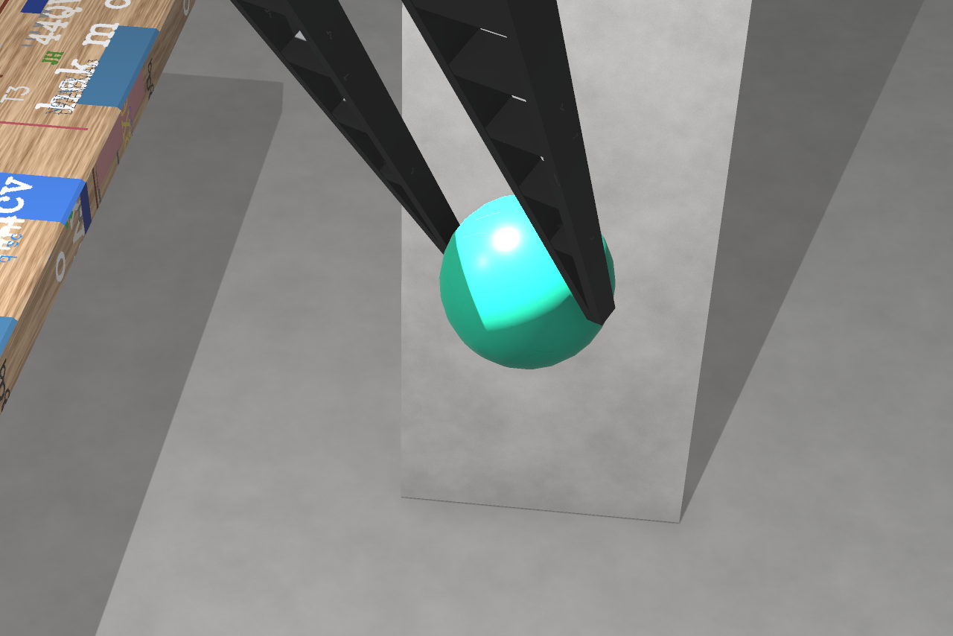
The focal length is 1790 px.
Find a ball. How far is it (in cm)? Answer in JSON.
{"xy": [511, 291], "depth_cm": 38.6}
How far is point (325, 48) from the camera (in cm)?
36.2
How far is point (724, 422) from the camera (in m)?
1.715
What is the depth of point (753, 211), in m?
1.993
